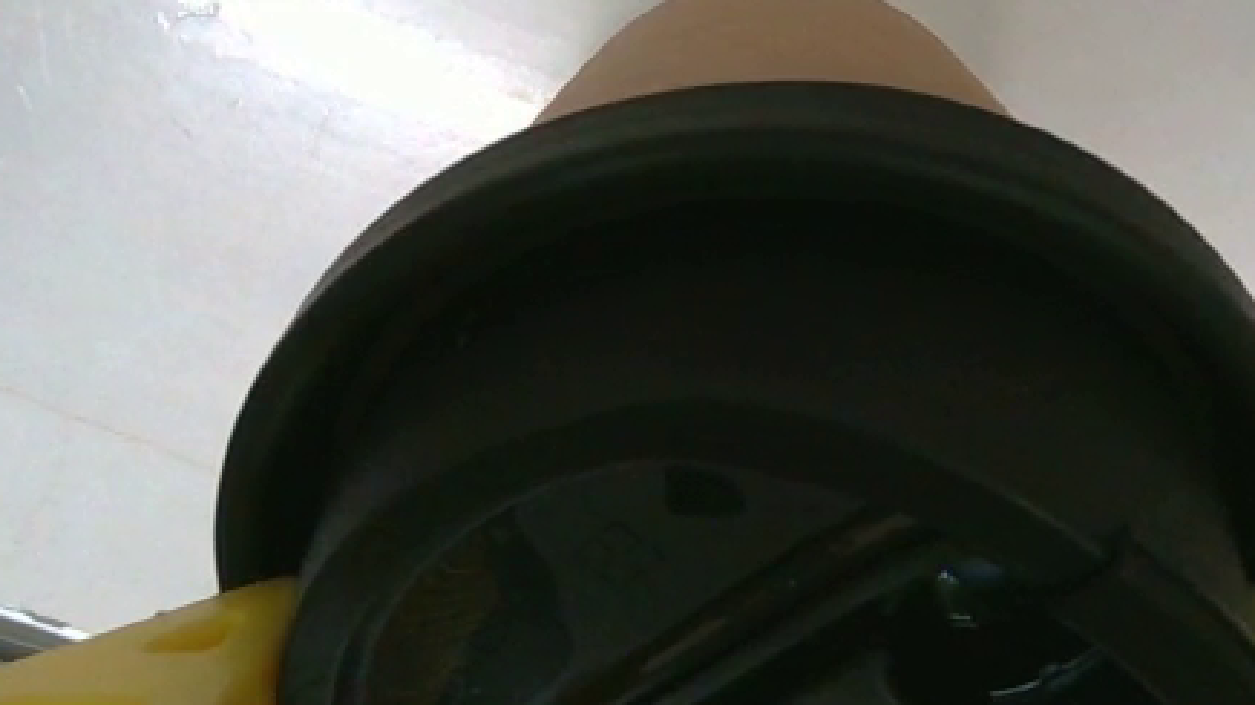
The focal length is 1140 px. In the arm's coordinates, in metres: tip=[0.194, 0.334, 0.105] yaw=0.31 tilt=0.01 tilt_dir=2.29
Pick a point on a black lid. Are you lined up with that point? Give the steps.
Black lid: at (778, 556)
Going straight down, the gripper lands at: (773, 646)
Error right in the picture ≈ 0.000 m
Error up in the picture ≈ 0.022 m
Picture right, in the arm's axes = (cos(yaw), sin(yaw)) = (cos(0.31), sin(0.31)) = (0.952, 0.305)
Picture up, in the arm's axes = (-sin(yaw), cos(yaw)) = (-0.305, 0.952)
Move = error right × picture right + error up × picture up = 0.000 × (0.952, 0.305) + 0.022 × (-0.305, 0.952) = (-0.007, 0.021) m
Target = tip + move = (0.194, 0.334) + (-0.007, 0.021) = (0.187, 0.355) m
Length of the move = √((-0.007)² + 0.021²) = 0.022 m
Lined up (within 0.02 m)? 0.022 ≥ 0.02, so no
